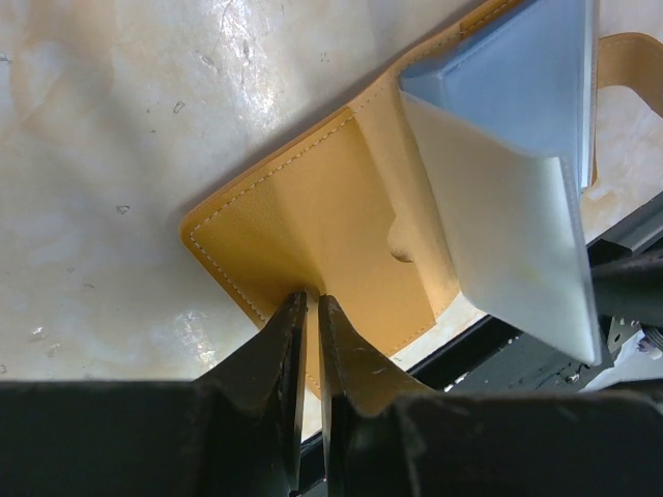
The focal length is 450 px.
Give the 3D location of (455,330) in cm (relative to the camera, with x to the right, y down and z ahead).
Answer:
(6.0, 4.0, 22.0)

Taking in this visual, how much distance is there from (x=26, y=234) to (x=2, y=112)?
28 mm

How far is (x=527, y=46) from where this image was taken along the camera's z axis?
0.13 meters

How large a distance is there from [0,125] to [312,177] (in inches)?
2.97

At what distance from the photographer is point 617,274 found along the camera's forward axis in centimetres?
12.2

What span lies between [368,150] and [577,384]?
27.6 cm

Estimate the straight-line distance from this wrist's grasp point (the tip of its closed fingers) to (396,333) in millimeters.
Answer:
47

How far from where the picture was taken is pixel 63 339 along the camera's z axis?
4.54 inches

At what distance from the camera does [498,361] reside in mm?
257

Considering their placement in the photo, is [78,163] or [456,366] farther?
[456,366]

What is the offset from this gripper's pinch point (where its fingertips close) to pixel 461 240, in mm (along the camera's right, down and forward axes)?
(54, -22, 14)

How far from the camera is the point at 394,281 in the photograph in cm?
16.6

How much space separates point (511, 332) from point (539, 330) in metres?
0.12

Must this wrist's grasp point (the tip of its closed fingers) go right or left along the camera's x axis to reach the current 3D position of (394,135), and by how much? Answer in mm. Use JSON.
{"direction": "right", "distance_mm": 27}

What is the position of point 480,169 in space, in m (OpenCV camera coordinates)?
(0.040, -0.022, 0.124)

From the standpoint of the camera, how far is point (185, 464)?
0.03 m

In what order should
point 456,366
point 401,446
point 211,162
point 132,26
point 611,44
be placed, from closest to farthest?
1. point 401,446
2. point 132,26
3. point 211,162
4. point 611,44
5. point 456,366

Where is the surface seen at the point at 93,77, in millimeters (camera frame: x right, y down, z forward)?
(-51, -37, 93)

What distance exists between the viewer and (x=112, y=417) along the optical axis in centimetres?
3.0

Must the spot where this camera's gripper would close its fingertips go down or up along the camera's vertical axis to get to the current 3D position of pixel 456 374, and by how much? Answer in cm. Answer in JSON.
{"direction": "down", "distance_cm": 4.8}

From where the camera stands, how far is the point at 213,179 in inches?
4.65

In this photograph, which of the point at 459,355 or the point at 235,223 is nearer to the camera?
the point at 235,223

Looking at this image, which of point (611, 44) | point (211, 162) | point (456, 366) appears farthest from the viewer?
point (456, 366)

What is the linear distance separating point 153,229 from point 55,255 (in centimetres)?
2.4

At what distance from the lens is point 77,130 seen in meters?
0.10

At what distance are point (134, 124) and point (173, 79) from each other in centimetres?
1.4

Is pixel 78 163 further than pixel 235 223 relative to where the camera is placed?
No
